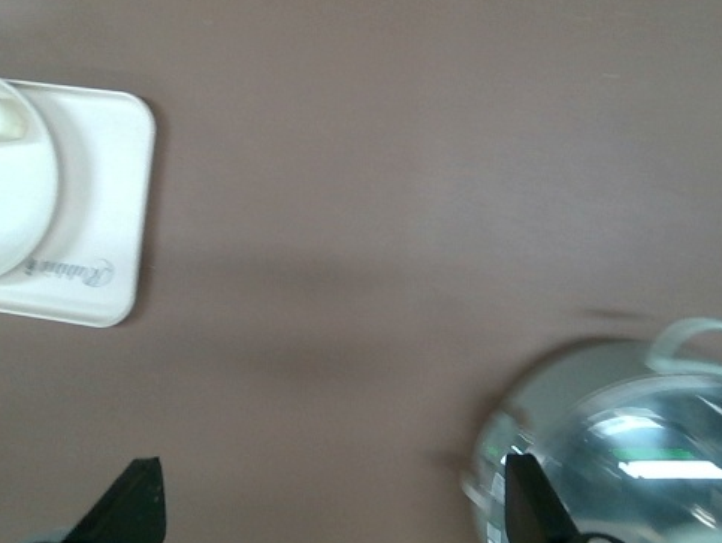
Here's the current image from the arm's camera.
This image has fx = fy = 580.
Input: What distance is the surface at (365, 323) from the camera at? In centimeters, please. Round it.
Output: approximately 53 centimeters
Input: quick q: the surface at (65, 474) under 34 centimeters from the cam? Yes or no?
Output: no
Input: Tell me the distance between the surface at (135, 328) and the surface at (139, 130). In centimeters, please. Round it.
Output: approximately 19 centimeters
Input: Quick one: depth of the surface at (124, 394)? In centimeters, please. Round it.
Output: approximately 56 centimeters
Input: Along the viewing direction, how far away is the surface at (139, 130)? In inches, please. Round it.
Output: approximately 21 inches
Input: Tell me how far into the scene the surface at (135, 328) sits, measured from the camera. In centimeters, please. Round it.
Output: approximately 56 centimeters
